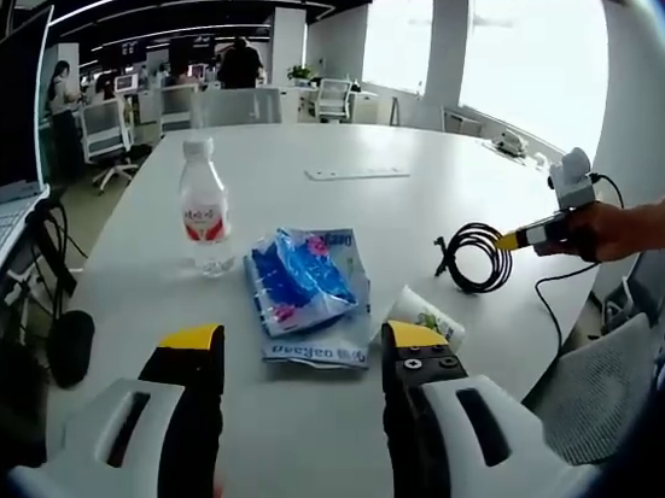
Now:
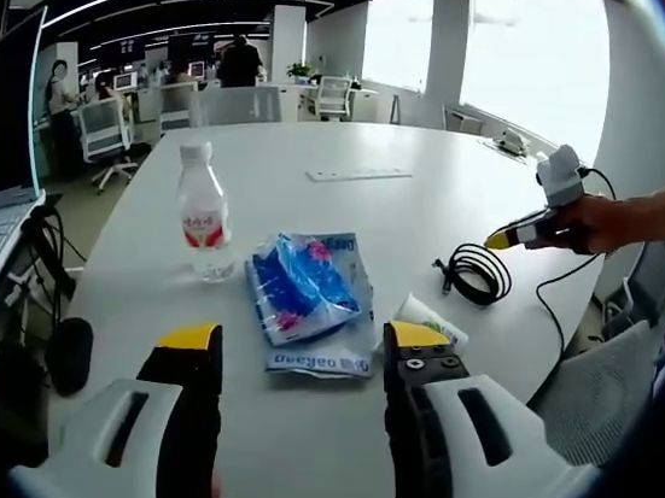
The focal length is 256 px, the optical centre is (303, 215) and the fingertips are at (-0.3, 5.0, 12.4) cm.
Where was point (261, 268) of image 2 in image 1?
[260, 262]
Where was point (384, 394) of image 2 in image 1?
[382, 394]
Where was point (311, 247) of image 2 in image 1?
[310, 243]
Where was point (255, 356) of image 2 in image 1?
[253, 346]
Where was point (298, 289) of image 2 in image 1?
[296, 282]
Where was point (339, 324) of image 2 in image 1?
[336, 316]
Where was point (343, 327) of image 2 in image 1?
[340, 319]
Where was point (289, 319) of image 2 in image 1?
[287, 310]
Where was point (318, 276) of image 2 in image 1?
[315, 270]
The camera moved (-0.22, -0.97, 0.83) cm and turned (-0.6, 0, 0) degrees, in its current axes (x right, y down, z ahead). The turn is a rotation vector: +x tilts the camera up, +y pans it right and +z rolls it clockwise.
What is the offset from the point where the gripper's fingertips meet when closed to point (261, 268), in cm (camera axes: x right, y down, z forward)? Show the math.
In image 1: (260, 262)
Lens distortion: small
Corrected for the turn = (260, 262) rotated by (0.6, 0, 0) degrees = (260, 259)
Shift in y = 259 - 268 = -9 px, too small to triangulate
Depth by eye: about 30.3 cm
Right of the camera: about -5.1 cm
Down from the camera: about 6.4 cm
Offset = (right, down, depth) - fingertips = (-5.1, 6.4, 30.3) - (-0.3, 5.0, 12.4) = (-4.8, 1.4, 17.9) cm
Between the fingers? no
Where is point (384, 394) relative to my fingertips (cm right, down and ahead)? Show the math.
In image 1: (382, 394)
Lens distortion: too large to triangulate
Depth by eye: about 19.2 cm
Right of the camera: about 7.8 cm
Down from the camera: about 17.3 cm
Offset = (right, down, depth) - fingertips = (7.8, 17.3, 19.2) - (-0.3, 5.0, 12.4) = (8.1, 12.3, 6.8) cm
Between the fingers? no
